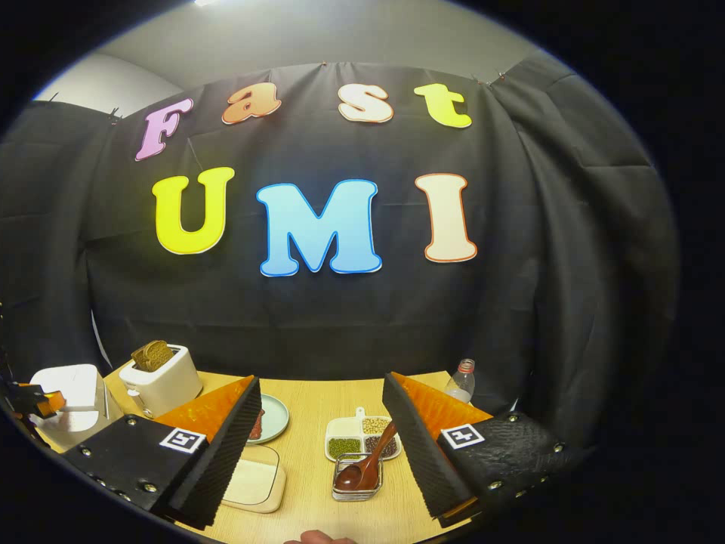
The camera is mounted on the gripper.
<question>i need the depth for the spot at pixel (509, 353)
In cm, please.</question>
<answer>66.2 centimetres</answer>
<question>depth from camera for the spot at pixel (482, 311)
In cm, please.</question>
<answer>68.8 centimetres</answer>
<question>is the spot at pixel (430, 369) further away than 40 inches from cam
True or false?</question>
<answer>false</answer>
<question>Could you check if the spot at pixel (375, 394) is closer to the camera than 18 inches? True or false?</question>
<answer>false</answer>
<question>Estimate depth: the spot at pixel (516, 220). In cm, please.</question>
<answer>64.4 centimetres</answer>
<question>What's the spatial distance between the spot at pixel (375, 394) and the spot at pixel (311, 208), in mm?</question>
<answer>602 millimetres</answer>
